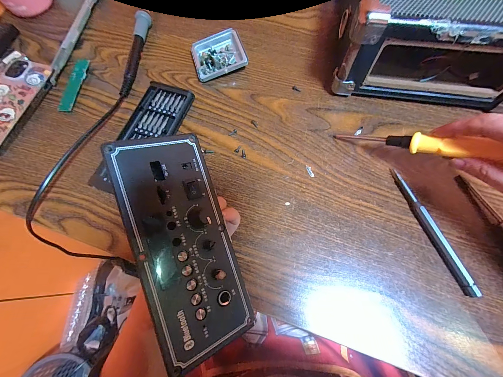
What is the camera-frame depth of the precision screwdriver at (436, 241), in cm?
23.5
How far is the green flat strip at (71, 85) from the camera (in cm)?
31.7
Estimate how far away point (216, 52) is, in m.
0.31
